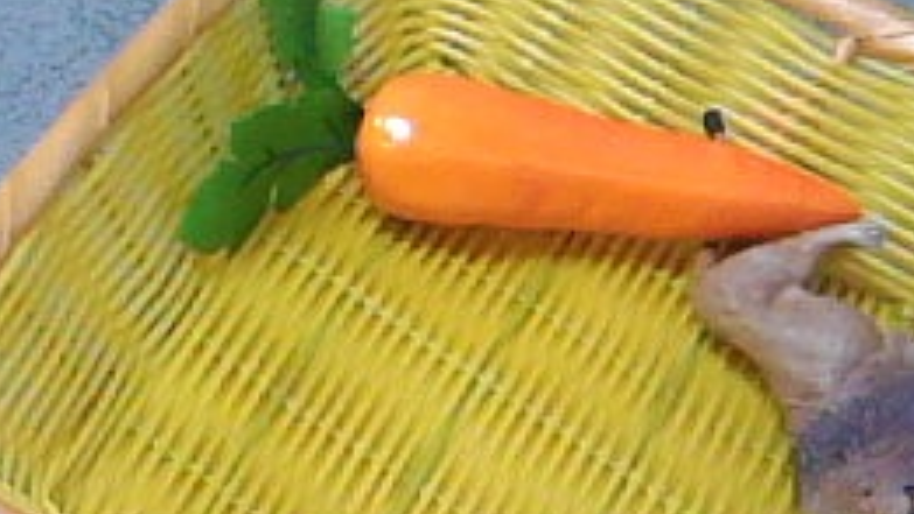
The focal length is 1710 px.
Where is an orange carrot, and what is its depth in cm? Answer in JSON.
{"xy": [457, 152], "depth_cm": 46.2}
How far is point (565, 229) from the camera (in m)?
0.478
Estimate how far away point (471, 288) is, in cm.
48.2
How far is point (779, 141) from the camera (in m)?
0.493
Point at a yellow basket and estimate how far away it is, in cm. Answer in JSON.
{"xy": [439, 491], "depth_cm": 44.3}
